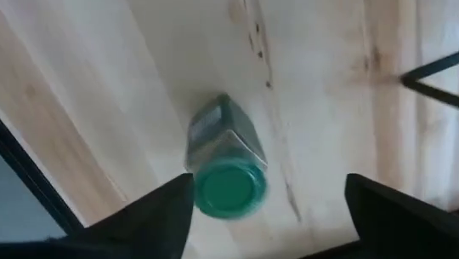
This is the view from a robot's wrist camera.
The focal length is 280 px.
the green-lidded jar left-right relation to gripper: left
remaining stroke from the jaw tips to the green-lidded jar (meters): 0.041
